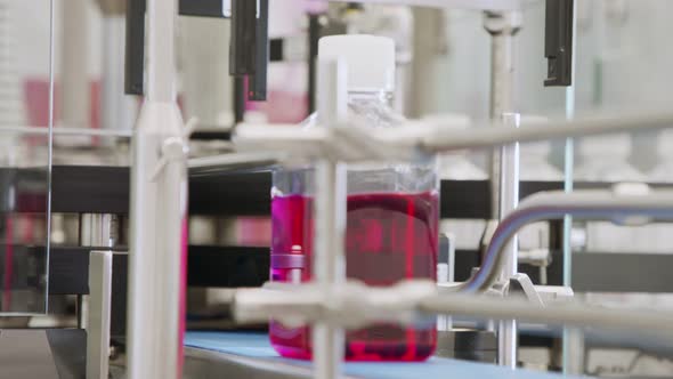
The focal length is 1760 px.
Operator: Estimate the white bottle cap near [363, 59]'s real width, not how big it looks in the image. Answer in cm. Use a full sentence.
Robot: To fit around the white bottle cap near [363, 59], the fingers should spread 5.1 cm.
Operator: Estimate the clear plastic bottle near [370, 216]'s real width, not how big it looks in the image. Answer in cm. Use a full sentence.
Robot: To fit around the clear plastic bottle near [370, 216], the fingers should spread 10.2 cm.
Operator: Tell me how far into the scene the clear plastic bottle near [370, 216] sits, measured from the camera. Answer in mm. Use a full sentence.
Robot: The estimated depth of the clear plastic bottle near [370, 216] from the camera is 1056 mm.
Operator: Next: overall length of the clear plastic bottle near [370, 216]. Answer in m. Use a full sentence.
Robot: The span of the clear plastic bottle near [370, 216] along its longest direction is 0.198 m.
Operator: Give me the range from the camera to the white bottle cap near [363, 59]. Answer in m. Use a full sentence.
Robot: In camera coordinates, the white bottle cap near [363, 59] has a depth of 1.075 m.
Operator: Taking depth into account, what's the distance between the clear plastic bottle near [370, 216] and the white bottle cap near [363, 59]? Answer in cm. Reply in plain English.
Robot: Straight-line distance, the clear plastic bottle near [370, 216] to the white bottle cap near [363, 59]: 9.7 cm.
